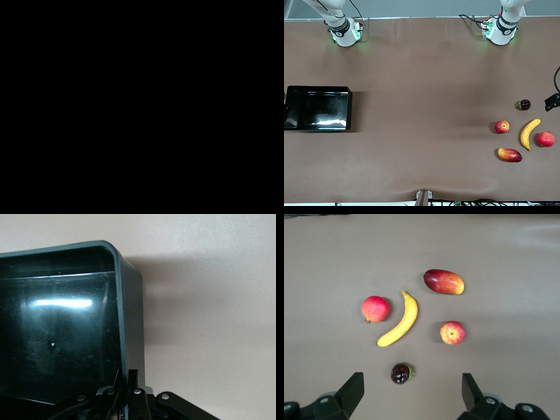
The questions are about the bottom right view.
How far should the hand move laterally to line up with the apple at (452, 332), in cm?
9.3 to the right

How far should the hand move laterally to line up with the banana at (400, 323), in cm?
5.9 to the left

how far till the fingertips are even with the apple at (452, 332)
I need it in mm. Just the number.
308

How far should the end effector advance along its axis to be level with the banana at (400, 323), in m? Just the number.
0.346

